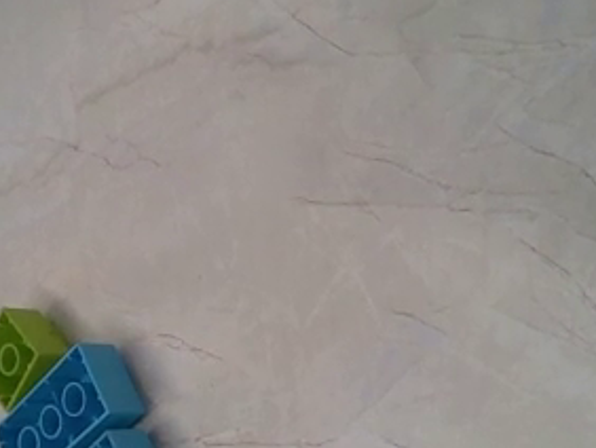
Q1. Work out how far the point at (265, 138) is from the camera's viewpoint. Give it in centimetres.
A1. about 29.7 centimeters

Q2. what is distance between the point at (70, 375) and the lime brick at (20, 347)
Give it in centimetres.
A2. about 3.1 centimeters

Q3. What is the distance between the camera and the lime brick at (20, 347)? Give it in centimetres.
A3. about 32.6 centimeters

Q4. Roughly how far is the point at (265, 138) from the point at (523, 370) in the actual scene? Give it in centimetres.
A4. about 11.8 centimeters

Q5. is the point at (523, 370) nearer to camera compared to the point at (60, 248)
A5. yes

